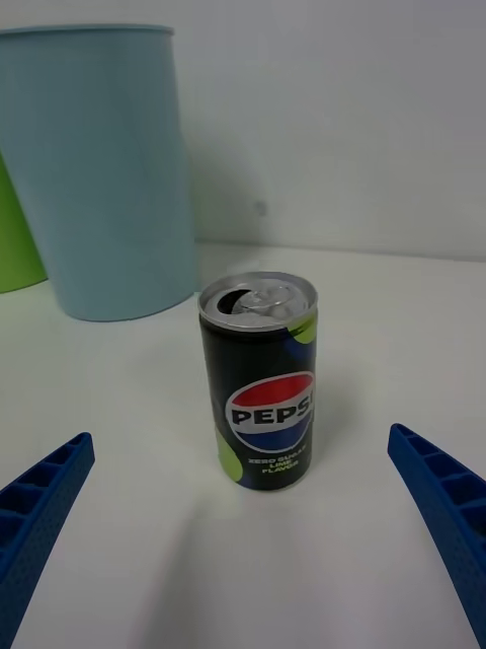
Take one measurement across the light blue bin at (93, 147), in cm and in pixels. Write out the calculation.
Actual size: about 21.9 cm
Opposite edges: (79, 26), (110, 319)
Size in pixels = sqrt((110 - 79)^2 + (319 - 26)^2) = 295 px
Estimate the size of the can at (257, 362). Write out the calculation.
Actual size: about 11.0 cm
Opposite edges: (257, 272), (257, 489)
Size in pixels = 489 - 272 = 217 px
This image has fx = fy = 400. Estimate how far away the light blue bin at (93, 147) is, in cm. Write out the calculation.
Depth = focal length * actual size / size in pixels = 400 * 21.9 / 295 = 29.7 cm
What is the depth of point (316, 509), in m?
0.196
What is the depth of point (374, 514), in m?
0.191
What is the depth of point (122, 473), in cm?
22.3
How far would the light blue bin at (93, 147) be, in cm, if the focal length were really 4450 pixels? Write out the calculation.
Depth = focal length * actual size / size in pixels = 4450 * 21.9 / 295 = 330.4 cm
